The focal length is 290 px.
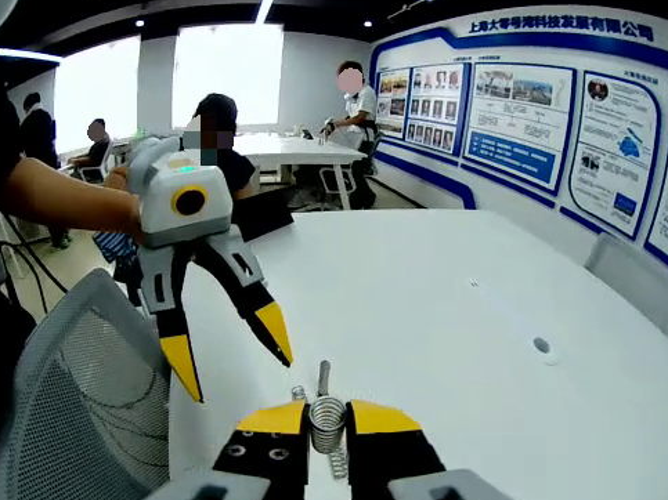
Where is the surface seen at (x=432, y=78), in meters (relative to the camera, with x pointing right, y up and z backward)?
(1.172, 2.077, -2.923)

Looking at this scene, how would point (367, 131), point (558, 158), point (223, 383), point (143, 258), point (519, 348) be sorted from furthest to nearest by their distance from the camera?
point (367, 131) > point (558, 158) > point (519, 348) > point (223, 383) > point (143, 258)

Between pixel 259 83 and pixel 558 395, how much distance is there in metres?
4.835

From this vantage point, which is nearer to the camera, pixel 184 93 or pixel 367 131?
pixel 367 131

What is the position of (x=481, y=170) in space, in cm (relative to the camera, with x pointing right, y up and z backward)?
(143.6, 78.9, -251.5)

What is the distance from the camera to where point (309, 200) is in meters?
2.794

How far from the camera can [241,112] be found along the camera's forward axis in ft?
13.264

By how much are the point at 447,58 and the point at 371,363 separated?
135.45 inches

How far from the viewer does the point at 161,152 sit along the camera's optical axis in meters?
0.193

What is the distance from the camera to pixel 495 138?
2.269m

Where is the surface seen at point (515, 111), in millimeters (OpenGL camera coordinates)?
(1566, 1229, -1971)

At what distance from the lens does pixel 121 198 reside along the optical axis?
0.246m

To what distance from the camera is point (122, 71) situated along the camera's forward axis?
3061 mm

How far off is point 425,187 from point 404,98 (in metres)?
1.318

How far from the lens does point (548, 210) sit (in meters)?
1.855

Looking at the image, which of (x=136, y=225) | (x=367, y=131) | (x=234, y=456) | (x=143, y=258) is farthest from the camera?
(x=367, y=131)

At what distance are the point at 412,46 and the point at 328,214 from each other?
360.1 centimetres

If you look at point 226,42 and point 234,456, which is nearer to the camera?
point 234,456

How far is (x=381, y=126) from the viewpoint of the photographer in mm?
4243

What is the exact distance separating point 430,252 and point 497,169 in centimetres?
217.5

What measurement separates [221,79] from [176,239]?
466.9 centimetres

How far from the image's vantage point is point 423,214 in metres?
1.002
